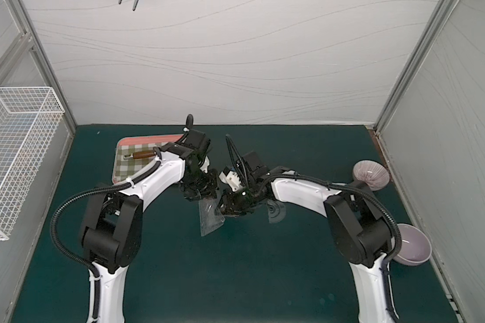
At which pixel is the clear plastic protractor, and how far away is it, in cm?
(276, 211), 101.2 cm
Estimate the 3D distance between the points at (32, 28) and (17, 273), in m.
0.697
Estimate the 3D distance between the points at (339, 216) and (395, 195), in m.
0.628
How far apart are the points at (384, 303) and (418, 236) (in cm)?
36.9
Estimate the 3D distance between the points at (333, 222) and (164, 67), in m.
0.749
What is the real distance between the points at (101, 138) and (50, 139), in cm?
45.5
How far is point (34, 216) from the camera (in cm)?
101.2
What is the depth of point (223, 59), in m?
1.026
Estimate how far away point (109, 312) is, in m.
0.607
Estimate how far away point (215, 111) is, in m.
1.215
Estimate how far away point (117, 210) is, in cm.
57.9
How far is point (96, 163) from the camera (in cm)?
112.9
